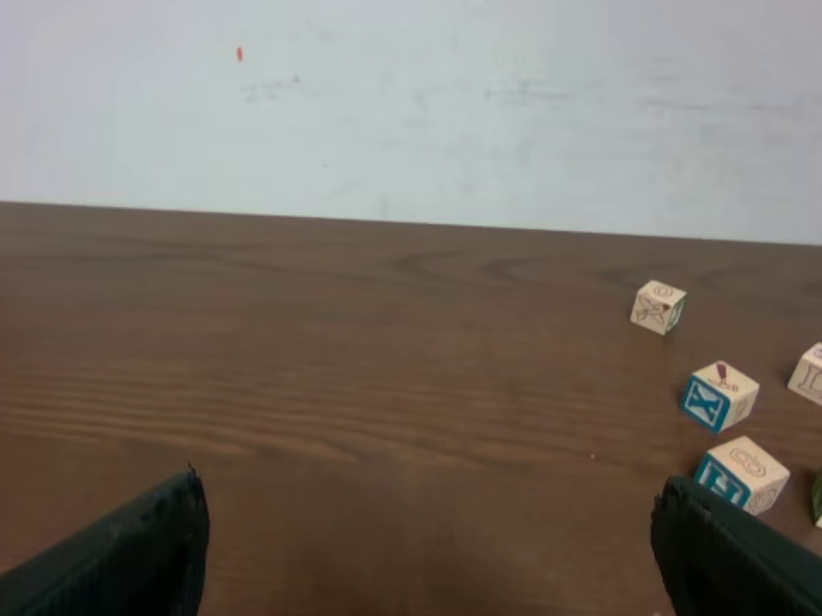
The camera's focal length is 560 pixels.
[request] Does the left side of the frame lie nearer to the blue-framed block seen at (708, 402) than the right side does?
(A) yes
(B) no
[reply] (B) no
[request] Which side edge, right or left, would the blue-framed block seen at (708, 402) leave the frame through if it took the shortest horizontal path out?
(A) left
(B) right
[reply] (B) right
